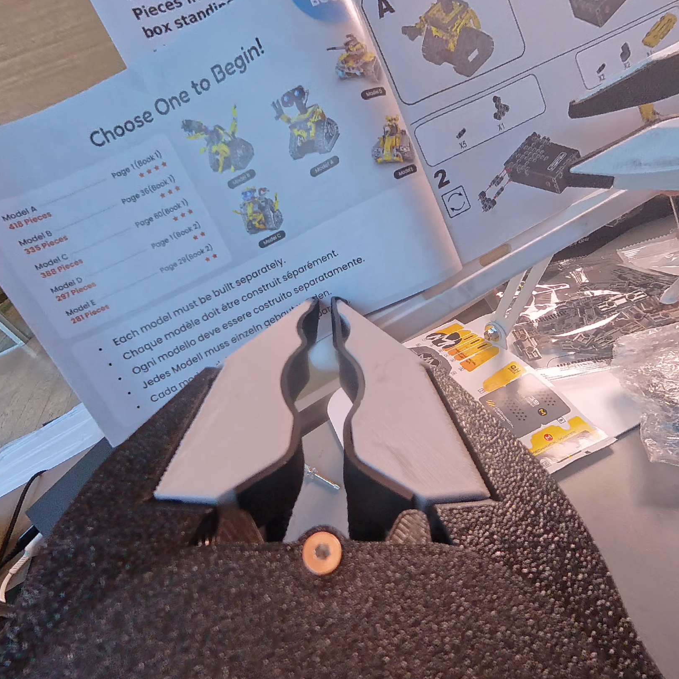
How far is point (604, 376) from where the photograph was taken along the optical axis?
27.8 cm

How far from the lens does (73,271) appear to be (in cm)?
12.7

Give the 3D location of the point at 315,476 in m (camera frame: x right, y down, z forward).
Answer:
(-0.022, 0.118, 0.288)

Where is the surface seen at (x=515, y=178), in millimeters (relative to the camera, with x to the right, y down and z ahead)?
(84, -77, 166)

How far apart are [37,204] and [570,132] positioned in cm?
23.8

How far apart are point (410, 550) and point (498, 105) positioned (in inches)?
7.48

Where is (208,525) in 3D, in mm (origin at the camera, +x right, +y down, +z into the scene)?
(-24, 34, 59)

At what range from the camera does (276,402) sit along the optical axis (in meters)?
0.08

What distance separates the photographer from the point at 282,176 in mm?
134

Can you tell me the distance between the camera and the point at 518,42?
16.2cm

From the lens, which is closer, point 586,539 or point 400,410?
point 586,539

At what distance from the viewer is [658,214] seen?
41.6cm

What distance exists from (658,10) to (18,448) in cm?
148.2

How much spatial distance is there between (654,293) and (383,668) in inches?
15.49

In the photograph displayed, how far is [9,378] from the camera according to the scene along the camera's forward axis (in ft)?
8.37

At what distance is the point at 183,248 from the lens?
132 millimetres

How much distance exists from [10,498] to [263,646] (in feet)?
1.76

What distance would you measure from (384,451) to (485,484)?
2.1 cm

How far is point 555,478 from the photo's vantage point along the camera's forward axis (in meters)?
0.23
